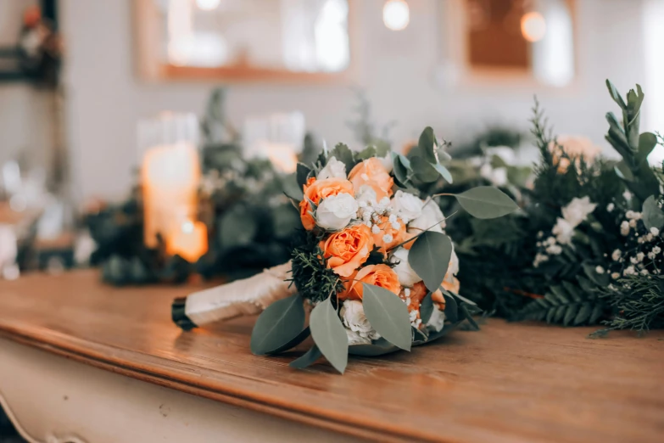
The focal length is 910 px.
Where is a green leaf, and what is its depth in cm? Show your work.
Position in the image: (330, 334)
Edge pixels: (319, 303), (343, 372)
Size in the image = √((343 - 319)² + (372 - 303)²) = 73 px
Actual size ≈ 6.5 cm
Depth = focal length × actual size / size in the image = 910 × 6.5 / 73 = 81.0 cm
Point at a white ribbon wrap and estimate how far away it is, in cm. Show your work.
Position in the image: (240, 296)
Edge pixels: (186, 314), (289, 282)
Size in the image = √((289 - 186)² + (314 - 282)²) = 108 px
Actual size ≈ 11.6 cm
Depth = focal length × actual size / size in the image = 910 × 11.6 / 108 = 97.7 cm
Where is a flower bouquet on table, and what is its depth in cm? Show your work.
Position in the image: (356, 262)
Edge pixels: (183, 326), (496, 188)
Size in the image = √((496 - 183)² + (326 - 188)²) = 342 px
Actual size ≈ 32.8 cm
Depth = focal length × actual size / size in the image = 910 × 32.8 / 342 = 87.3 cm
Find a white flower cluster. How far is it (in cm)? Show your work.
Position in the image: (564, 228)
Edge pixels: (533, 266), (588, 197)
Size in the image = √((588 - 533)² + (266 - 197)²) = 88 px
Actual size ≈ 9.5 cm
Depth = focal length × actual size / size in the image = 910 × 9.5 / 88 = 98.2 cm
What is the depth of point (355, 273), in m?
0.859
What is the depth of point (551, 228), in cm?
102.6
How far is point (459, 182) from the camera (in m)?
1.202
